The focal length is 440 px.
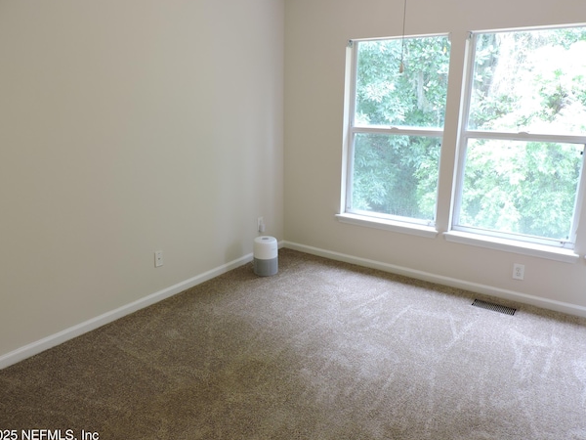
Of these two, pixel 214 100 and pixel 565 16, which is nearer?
pixel 565 16

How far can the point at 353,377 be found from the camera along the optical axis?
7.82ft

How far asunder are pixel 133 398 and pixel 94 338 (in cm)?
71

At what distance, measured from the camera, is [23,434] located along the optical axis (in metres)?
1.93

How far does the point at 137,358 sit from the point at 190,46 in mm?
2142

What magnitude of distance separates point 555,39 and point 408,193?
4.83 feet

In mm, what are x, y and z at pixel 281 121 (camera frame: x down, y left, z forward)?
(-937, 108, 4207)

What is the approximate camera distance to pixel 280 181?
4333mm

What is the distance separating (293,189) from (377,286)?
4.31 feet

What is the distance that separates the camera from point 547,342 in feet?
9.05

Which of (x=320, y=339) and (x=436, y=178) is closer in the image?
(x=320, y=339)

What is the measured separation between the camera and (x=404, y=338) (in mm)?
2787

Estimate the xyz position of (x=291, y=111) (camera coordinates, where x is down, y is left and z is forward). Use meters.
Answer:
(-1.02, 0.01, 4.16)

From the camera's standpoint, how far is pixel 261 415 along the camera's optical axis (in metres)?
2.09

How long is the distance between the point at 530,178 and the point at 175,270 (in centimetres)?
271

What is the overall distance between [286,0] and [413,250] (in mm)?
2481

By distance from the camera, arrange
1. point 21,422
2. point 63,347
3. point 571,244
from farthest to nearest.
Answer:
point 571,244 > point 63,347 > point 21,422

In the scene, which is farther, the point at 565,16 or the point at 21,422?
the point at 565,16

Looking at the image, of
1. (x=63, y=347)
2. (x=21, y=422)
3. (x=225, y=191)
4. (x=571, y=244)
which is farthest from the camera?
(x=225, y=191)

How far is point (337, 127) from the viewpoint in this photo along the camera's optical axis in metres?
3.91

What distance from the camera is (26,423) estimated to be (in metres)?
1.99

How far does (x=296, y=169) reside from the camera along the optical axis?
426cm

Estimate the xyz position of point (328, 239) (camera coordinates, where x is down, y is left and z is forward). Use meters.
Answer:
(0.18, -0.34, 4.21)
